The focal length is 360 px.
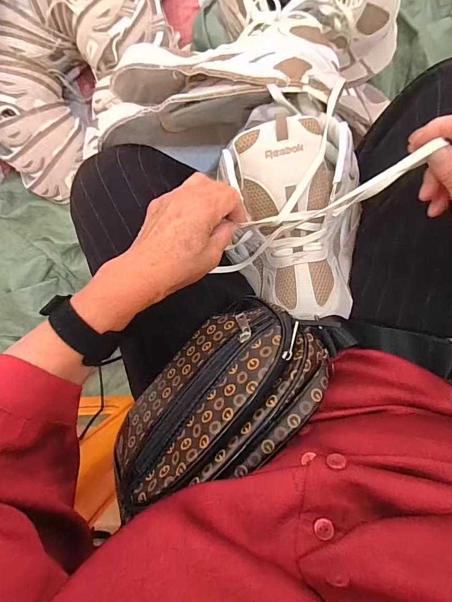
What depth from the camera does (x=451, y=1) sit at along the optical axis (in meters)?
0.718

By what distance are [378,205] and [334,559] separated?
0.338m

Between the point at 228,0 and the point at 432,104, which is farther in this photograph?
the point at 228,0

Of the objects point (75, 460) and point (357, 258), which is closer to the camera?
point (75, 460)

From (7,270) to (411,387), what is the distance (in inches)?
33.35

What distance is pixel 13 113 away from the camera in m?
0.722

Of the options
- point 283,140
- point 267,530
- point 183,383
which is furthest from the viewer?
point 283,140

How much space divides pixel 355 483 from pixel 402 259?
0.816 ft

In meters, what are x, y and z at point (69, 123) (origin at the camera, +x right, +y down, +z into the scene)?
(-0.325, -0.367, 0.774)

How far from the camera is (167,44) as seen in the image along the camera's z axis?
74.0 centimetres

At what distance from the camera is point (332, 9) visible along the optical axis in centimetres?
43.1

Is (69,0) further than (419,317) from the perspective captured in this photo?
Yes

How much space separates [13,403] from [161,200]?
0.638 feet

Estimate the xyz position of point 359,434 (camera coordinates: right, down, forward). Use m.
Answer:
(0.102, 0.102, 0.266)

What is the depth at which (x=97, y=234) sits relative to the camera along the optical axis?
0.369 metres

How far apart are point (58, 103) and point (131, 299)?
683mm

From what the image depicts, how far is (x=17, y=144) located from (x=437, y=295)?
785mm

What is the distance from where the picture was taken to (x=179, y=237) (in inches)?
11.57

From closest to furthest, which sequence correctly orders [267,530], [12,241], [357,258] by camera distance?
[267,530] < [357,258] < [12,241]

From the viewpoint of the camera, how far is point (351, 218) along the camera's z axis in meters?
0.420

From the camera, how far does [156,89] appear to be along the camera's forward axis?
440 mm

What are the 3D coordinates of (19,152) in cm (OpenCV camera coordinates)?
(-41.0, -29.2, 73.4)

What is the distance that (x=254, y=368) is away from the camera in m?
0.280
